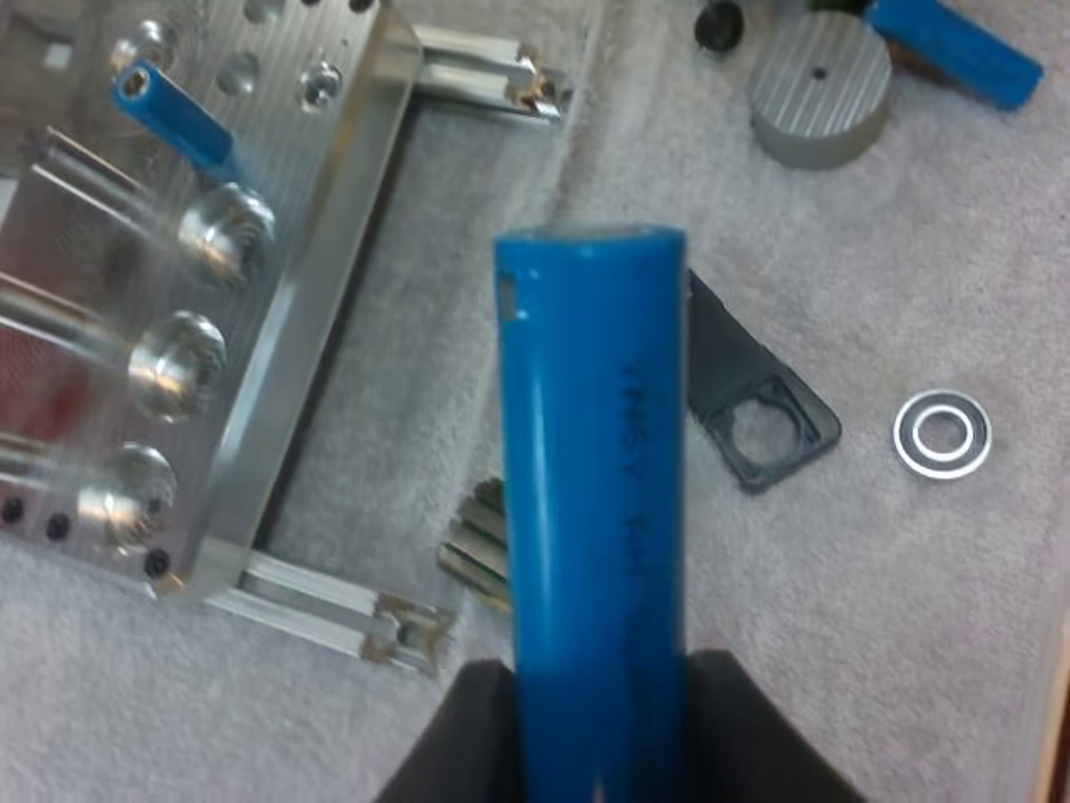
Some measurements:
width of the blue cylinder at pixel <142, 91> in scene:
1.7 centimetres
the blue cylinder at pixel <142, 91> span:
4.6 centimetres
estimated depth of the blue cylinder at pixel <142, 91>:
33.8 centimetres
